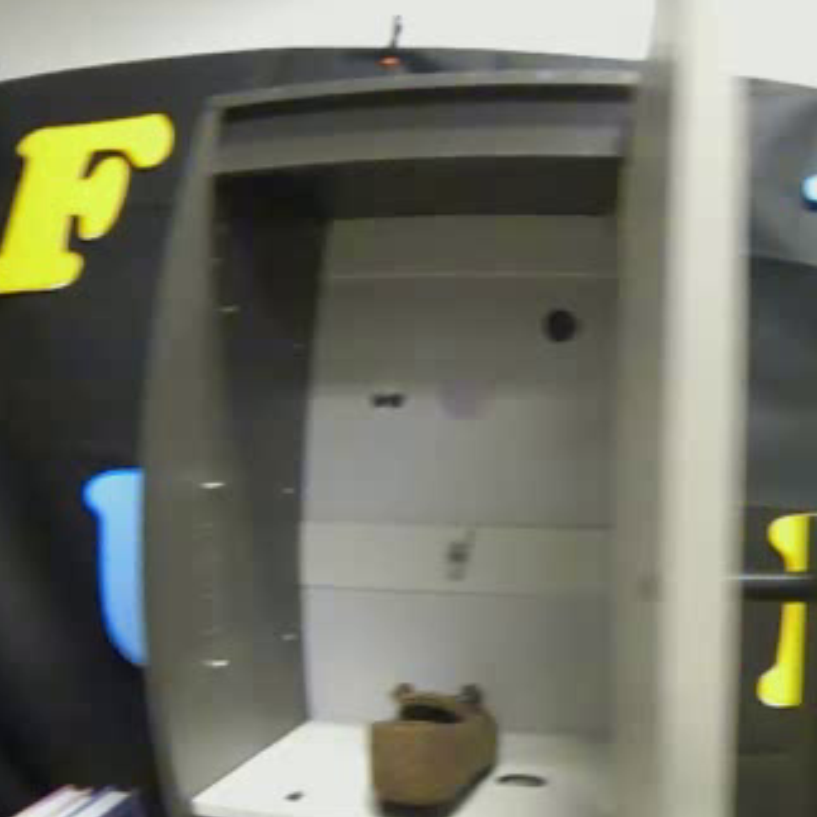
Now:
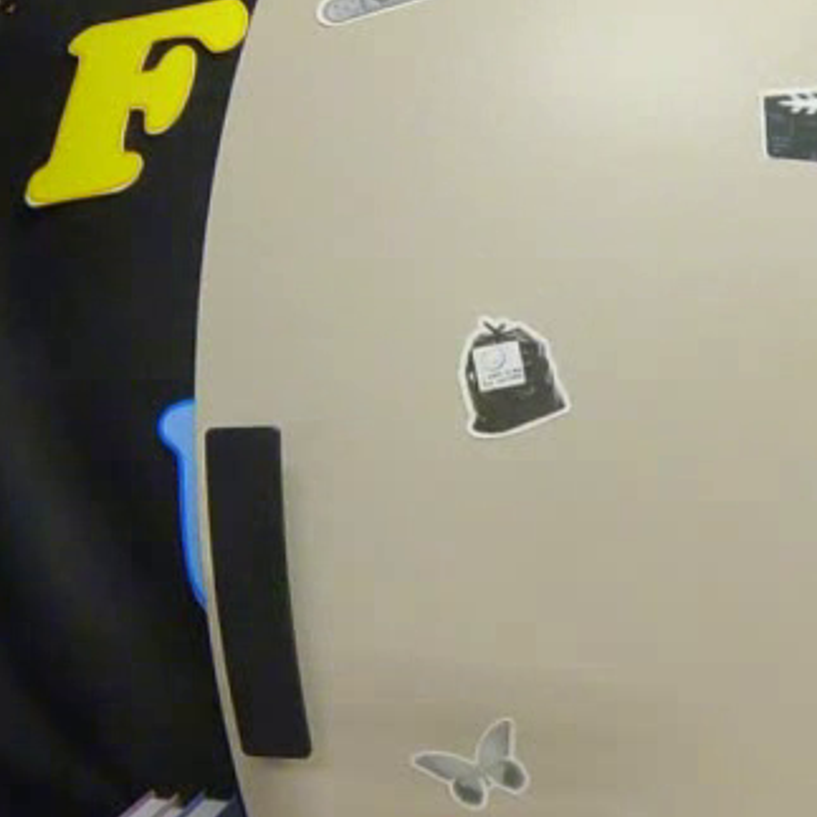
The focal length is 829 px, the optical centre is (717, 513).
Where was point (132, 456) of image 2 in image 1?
[61, 516]
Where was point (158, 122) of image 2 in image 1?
[93, 228]
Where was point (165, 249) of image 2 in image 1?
[101, 334]
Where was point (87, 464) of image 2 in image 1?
[23, 519]
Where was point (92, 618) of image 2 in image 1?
[25, 651]
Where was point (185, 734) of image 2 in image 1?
[98, 753]
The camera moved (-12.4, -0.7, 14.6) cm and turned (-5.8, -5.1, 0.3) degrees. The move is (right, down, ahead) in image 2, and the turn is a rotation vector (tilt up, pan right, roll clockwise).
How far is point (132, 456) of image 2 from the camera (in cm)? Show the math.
Match in image 1: (61, 516)
Lens distortion: too large to triangulate
Depth by eye ≈ 69.4 cm
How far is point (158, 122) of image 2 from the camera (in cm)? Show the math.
Match in image 1: (93, 228)
Lens distortion: too large to triangulate
Depth by eye ≈ 65.9 cm
